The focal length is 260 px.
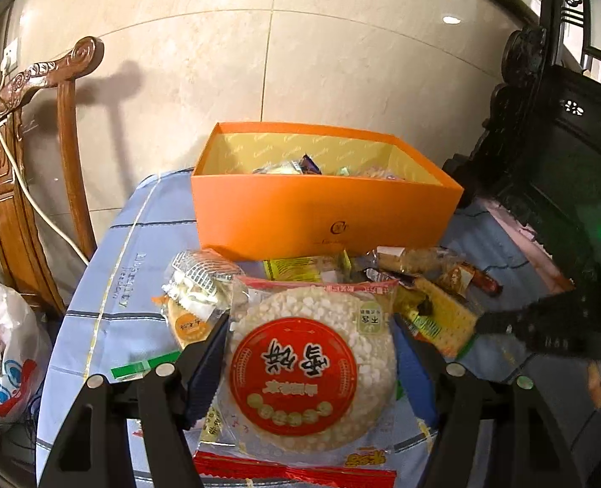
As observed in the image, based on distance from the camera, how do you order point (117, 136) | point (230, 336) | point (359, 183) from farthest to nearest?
point (117, 136) → point (359, 183) → point (230, 336)

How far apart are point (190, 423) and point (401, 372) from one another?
8.1 centimetres

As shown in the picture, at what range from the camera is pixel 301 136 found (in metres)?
0.425

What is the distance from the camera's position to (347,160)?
46.7 centimetres

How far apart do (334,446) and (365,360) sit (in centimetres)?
3.9

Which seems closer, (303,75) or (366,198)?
(366,198)

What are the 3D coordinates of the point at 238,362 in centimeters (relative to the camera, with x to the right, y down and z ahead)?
(-2.5, 4.8, 9.5)

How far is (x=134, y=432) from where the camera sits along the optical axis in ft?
0.458

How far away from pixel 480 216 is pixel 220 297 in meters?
0.544

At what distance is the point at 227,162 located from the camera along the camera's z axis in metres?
0.419

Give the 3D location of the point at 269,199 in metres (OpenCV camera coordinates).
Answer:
(-0.031, -0.044, 0.257)

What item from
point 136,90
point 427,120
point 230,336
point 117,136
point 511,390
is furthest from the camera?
point 427,120

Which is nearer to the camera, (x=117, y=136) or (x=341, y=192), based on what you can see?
(x=341, y=192)

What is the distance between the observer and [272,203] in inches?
10.27

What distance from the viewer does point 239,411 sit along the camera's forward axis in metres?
0.088

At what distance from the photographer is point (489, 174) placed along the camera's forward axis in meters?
0.456

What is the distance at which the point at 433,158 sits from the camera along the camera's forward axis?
0.523m

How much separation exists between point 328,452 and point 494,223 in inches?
22.61

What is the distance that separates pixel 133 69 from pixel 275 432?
0.547 metres

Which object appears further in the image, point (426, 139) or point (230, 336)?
point (426, 139)

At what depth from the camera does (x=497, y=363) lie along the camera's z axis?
216mm

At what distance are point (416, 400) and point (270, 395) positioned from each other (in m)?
0.056

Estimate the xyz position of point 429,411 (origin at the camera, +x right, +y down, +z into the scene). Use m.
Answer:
(0.041, 0.053, 0.062)
